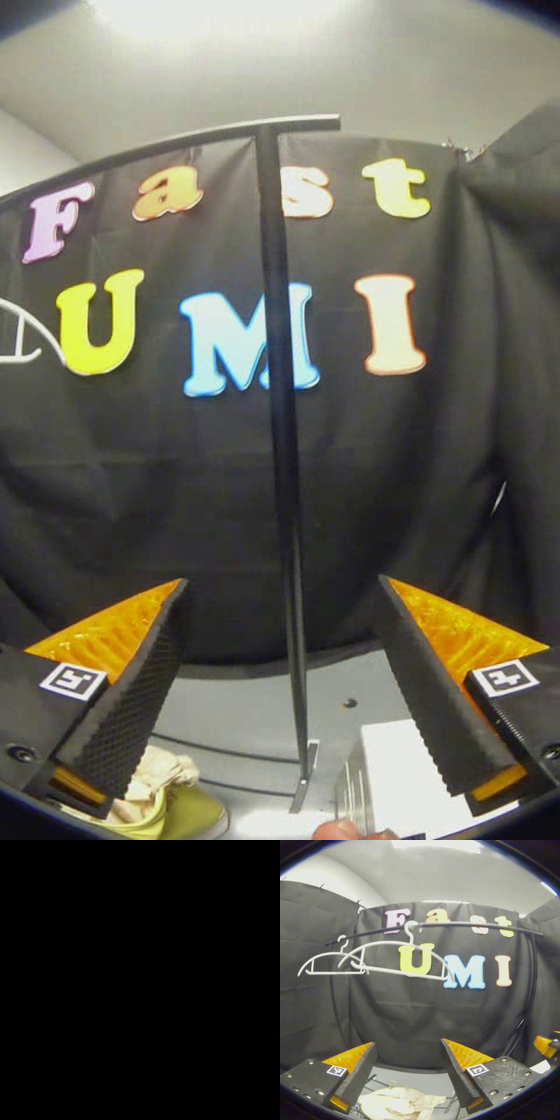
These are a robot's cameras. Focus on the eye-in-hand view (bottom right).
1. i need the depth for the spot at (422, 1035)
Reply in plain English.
That's 1001 mm.
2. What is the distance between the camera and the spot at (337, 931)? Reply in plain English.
Approximately 946 mm.
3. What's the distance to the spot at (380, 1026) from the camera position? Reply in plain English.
Roughly 1028 mm from the viewpoint.
